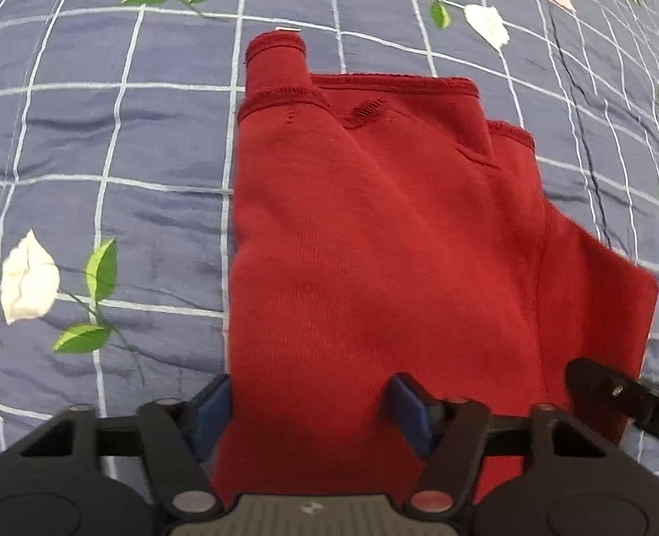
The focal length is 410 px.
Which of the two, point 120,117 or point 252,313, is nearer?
point 252,313

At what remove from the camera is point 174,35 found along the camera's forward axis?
0.701 feet

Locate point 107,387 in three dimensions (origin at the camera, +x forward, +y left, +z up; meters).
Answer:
(0.174, 0.111, -0.059)

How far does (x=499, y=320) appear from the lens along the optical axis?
0.175 meters

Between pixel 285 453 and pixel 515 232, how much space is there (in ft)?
0.510

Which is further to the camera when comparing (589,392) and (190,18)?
(190,18)

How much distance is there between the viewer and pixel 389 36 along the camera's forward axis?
0.252 m

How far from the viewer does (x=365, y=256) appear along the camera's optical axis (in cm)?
15.4

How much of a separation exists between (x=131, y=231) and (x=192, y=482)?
15.9 centimetres

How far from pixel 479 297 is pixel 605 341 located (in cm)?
10.7

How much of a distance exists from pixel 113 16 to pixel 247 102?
15.4 cm

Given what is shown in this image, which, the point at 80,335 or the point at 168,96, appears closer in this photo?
the point at 80,335

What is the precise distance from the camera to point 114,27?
20.5 centimetres

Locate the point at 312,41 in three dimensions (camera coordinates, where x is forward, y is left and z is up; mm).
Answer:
(236, 10, 149)

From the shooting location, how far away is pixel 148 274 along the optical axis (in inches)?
7.41

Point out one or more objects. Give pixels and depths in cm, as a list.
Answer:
- blue checked quilt [54, 170]: 18.6 cm
- red knit garment [365, 246]: 15.5 cm

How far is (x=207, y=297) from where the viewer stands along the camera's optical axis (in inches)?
7.68

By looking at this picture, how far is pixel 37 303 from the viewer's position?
0.171 m
